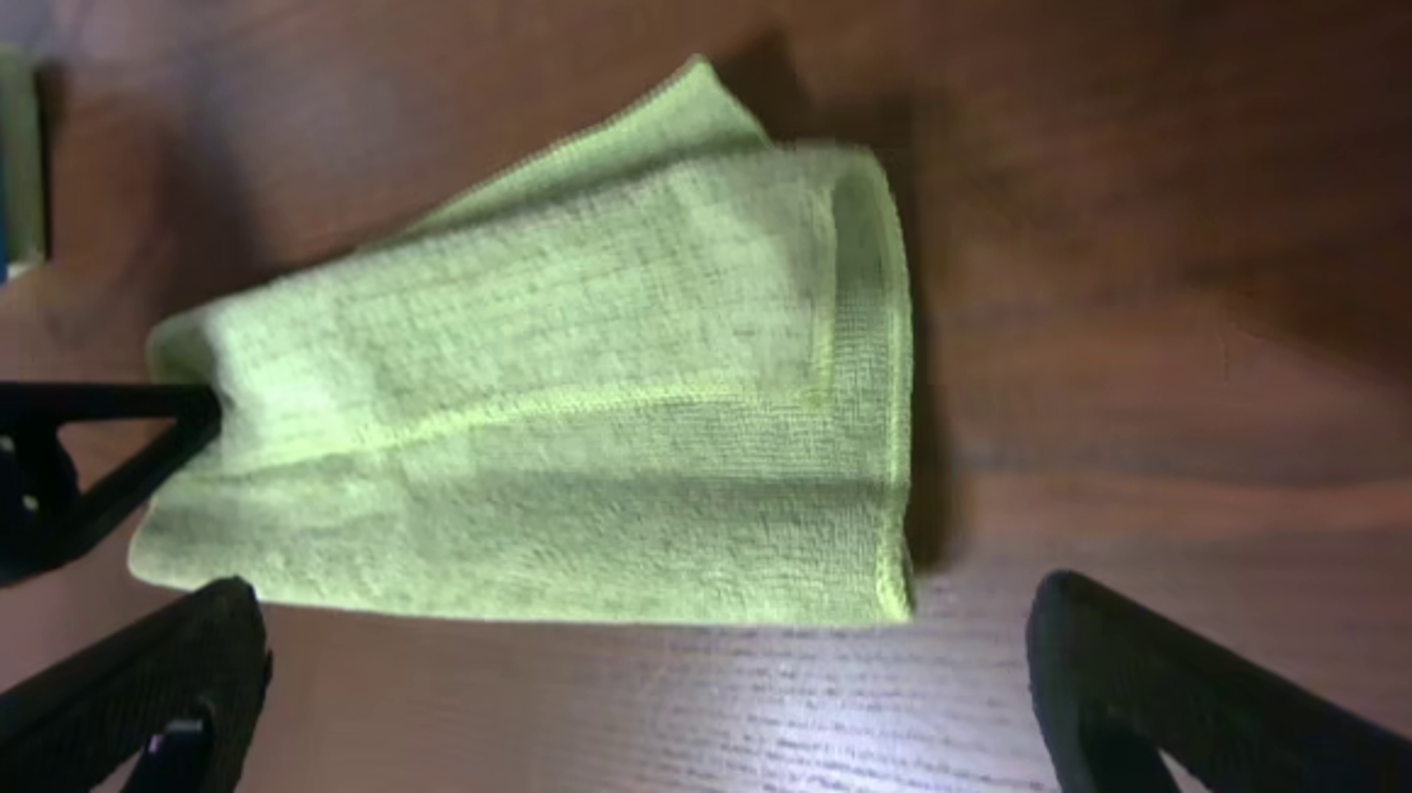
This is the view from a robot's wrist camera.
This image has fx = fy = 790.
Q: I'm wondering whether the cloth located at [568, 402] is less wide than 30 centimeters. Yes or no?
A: Yes
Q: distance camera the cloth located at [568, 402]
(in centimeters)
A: 20.6 centimeters
